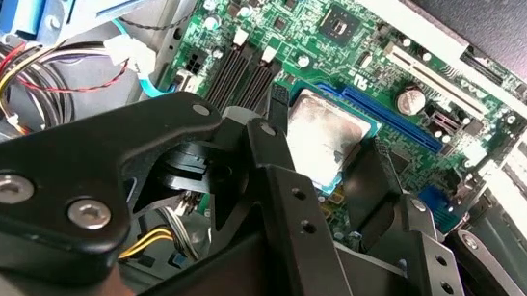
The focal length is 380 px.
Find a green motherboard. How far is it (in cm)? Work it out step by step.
Location: (329, 45)
Endpoints: (196, 5), (497, 157)
Apparent size = sqrt((497 - 196)**2 + (157 - 5)**2) = 337 px
Physical size ~ 24.7 cm
Depth = focal length * physical size / apparent size = 380 * 24.7 / 337 = 27.9 cm
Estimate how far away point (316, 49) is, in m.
0.26
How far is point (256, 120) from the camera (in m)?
0.12
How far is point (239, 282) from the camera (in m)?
0.07
